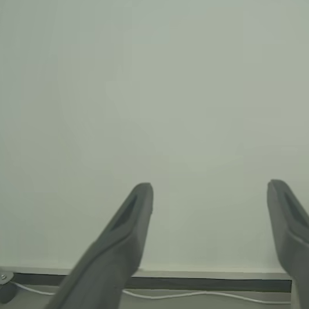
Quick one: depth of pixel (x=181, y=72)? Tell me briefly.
53.9 cm.
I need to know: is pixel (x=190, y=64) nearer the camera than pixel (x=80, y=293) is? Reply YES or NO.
NO
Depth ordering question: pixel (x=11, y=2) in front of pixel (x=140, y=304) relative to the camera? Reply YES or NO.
YES
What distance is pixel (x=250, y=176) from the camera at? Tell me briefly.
Approximately 58.2 cm.
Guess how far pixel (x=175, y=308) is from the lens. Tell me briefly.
That's 71.0 cm.
